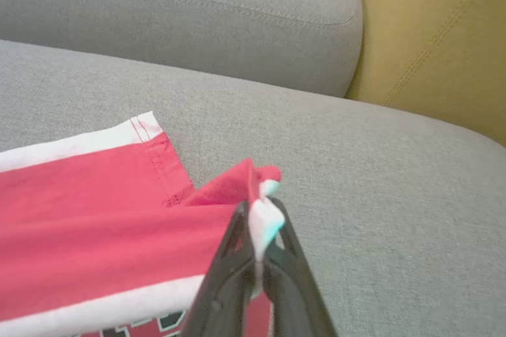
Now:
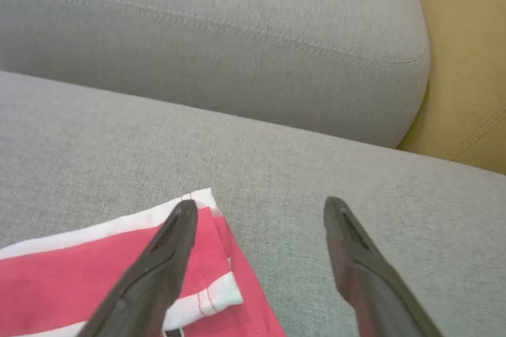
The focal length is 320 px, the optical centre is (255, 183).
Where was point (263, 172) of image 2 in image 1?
[199, 105]
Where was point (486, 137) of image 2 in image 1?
[406, 86]
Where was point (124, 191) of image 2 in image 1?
[86, 118]
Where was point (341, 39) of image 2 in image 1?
[279, 4]
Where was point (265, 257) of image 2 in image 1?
[197, 161]
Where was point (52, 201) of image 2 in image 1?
[30, 125]
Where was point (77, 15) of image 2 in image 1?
out of view
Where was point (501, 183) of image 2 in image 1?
[402, 115]
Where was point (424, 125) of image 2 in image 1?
[360, 81]
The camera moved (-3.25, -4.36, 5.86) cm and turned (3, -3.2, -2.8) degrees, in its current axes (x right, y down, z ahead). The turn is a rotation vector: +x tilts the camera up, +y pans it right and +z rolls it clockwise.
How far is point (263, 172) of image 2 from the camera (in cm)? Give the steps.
In image 1: (199, 105)
Lens distortion: small
Corrected for the turn = (199, 105) rotated by (-3, 3.2, 2.8) degrees = (221, 121)
Parallax in y = 121 - 172 = -51 px
Pixels from centre = 121 - 183 = -62 px
Depth = (focal length * move down - pixels from centre * move ahead) / parallax = (320 * (-4.36) - (-62) * 5.86) / (-51) = (-1395.2 - (-363.32)) / (-51) = -1031.88 / (-51) = 20.2 cm
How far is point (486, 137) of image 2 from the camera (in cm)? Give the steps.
In image 1: (406, 86)
Lens distortion: small
Corrected for the turn = (406, 86) rotated by (-3, 3.2, 2.8) degrees = (430, 110)
Parallax in x = 430 - 486 = -56 px
Pixels from centre = 430 - 255 = 175 px
Depth = (focal length * move right - pixels from centre * move ahead) / parallax = (320 * (-3.25) - 175 * 5.86) / (-56) = (-1040 - 1025.5) / (-56) = -2065.5 / (-56) = 36.9 cm
